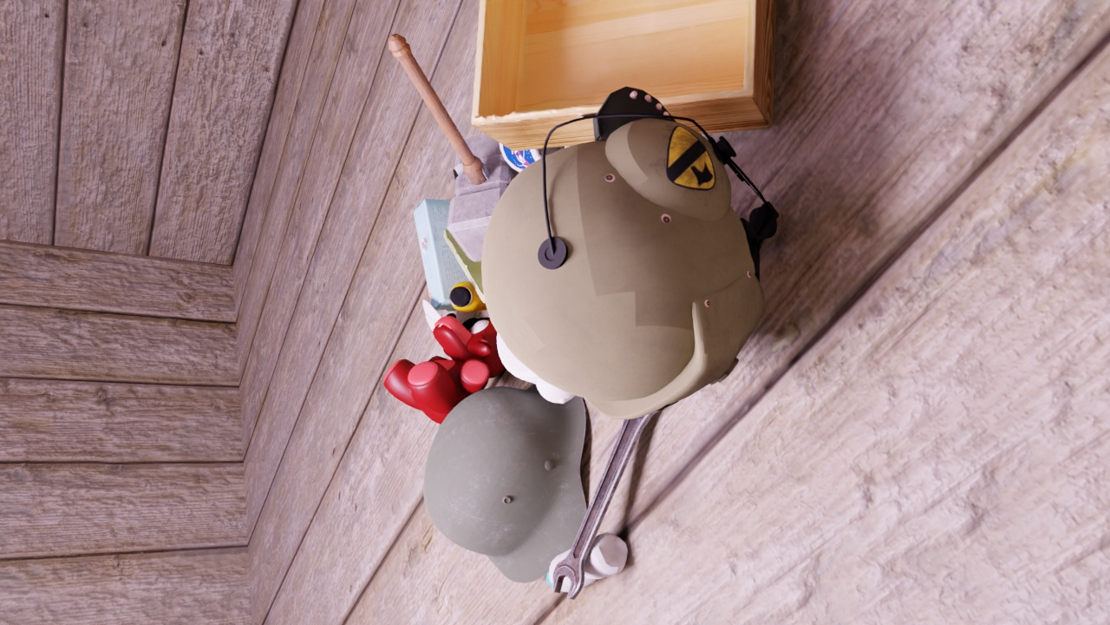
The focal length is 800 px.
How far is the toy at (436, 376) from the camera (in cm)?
109.3
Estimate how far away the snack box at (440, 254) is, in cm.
125.0
